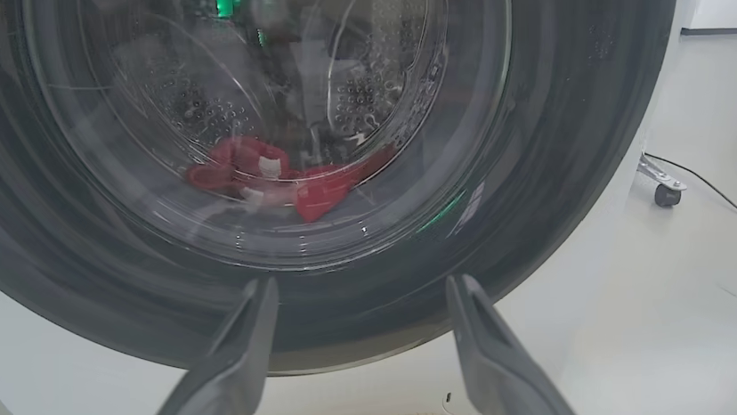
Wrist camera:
less depth (the point at <227, 187> vs the caster at <665, 194>) = the point at <227, 187>
est. distance the door at <568, 167> to the point at <227, 187> = 281 millimetres
the point at <625, 111> depth estimate = 280 millimetres
the caster at <665, 194>–the point at <77, 205> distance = 1145 millimetres
sensor-to-door at <568, 167> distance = 305 millimetres
front-most of the point at <352, 327>, the point at <77, 205> = the point at <77, 205>
depth reading for the point at <403, 208> = 354 millimetres
